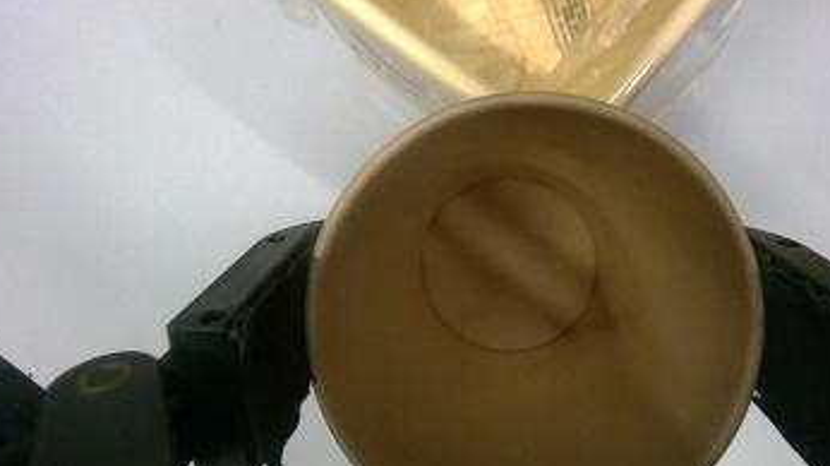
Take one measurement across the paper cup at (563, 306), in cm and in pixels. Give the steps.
Physical size ≈ 6.8 cm
Opposite edges: (310, 306), (761, 306)
Size in the image = 761 - 310 = 451 px
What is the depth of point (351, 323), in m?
0.091
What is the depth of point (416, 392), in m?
0.103
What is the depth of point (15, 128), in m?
0.305
